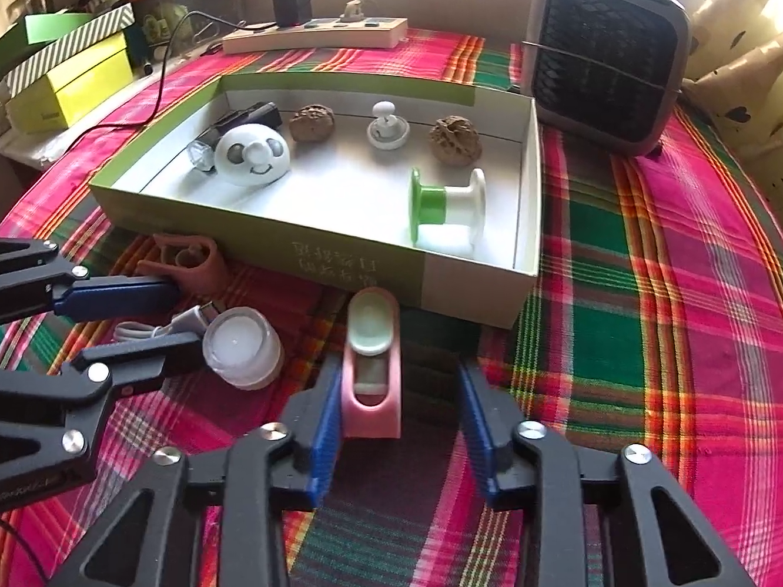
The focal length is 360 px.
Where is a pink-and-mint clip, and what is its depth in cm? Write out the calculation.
Pixel: (372, 342)
Edges: (343, 362), (400, 362)
Span in the image = 400 - 343 = 57 px
True span ~ 1.8 cm
Distance = focal length * true span / span in the image = 360 * 1.8 / 57 = 11.4 cm
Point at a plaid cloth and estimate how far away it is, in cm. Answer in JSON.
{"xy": [669, 329], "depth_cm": 13.6}
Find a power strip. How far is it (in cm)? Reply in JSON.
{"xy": [320, 32], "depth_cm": 36.8}
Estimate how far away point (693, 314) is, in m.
0.140
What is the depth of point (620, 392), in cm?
12.0
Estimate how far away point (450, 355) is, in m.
0.133
